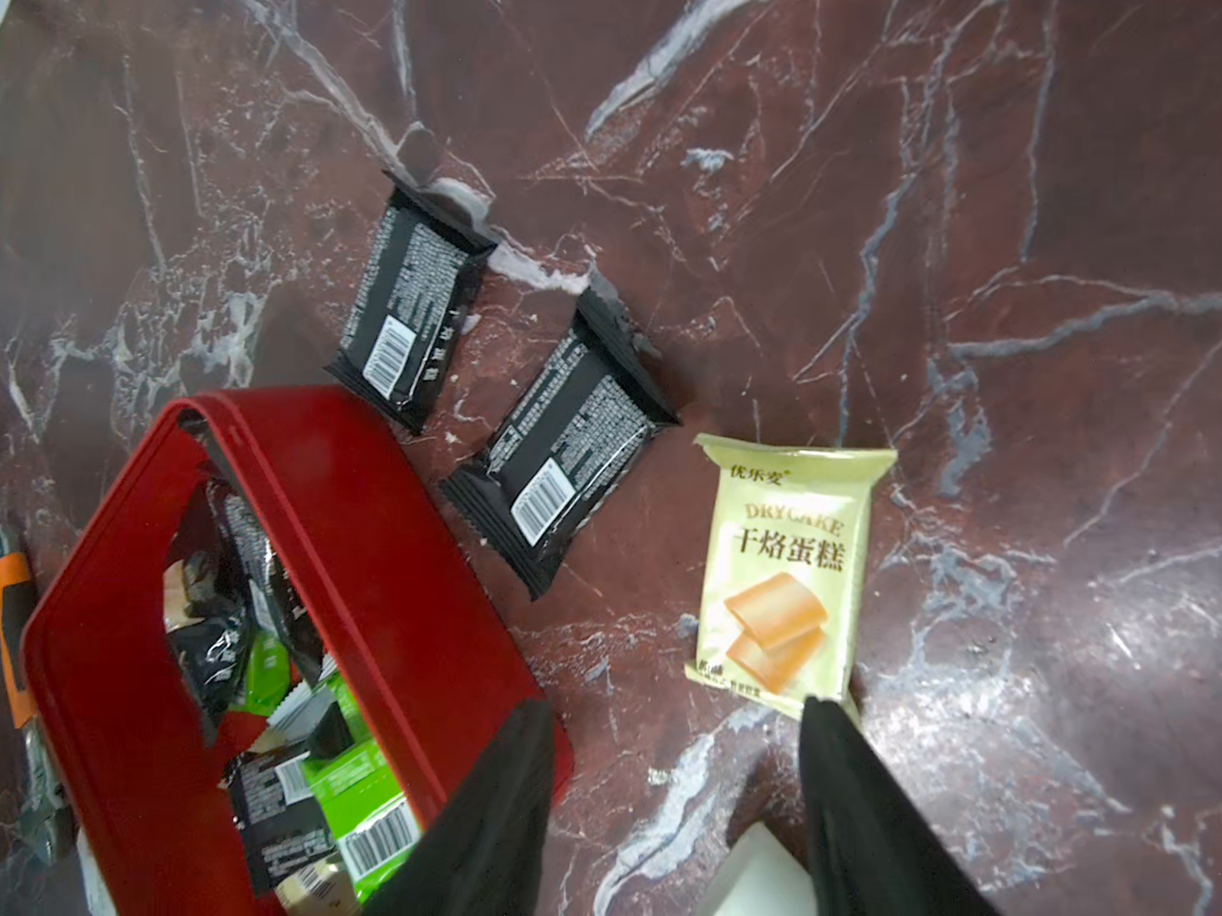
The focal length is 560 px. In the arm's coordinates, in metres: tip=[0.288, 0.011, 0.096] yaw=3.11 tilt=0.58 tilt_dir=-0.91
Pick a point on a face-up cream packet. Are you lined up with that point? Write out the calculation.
Face-up cream packet: pixel (788, 573)
Spot straight below the gripper: (772, 590)
Gap right in the image ≈ 0.005 m
Gap up in the image ≈ 0.006 m
Image right, in the arm's axes = (cos(yaw), sin(yaw)) = (cos(3.11), sin(3.11)) = (-1.000, 0.032)
Image up, in the arm's axes = (-sin(yaw), cos(yaw)) = (-0.032, -1.000)
Move = gap right × image right + gap up × image up = 0.005 × (-1.000, 0.032) + 0.006 × (-0.032, -1.000) = (-0.005, -0.006) m
Goal = tip + move = (0.288, 0.011) + (-0.005, -0.006) = (0.283, 0.005) m
Length of the move = √((-0.005)² + (-0.006)²) = 0.008 m
Lined up (within 0.02 m)? 0.008 < 0.02, so yes
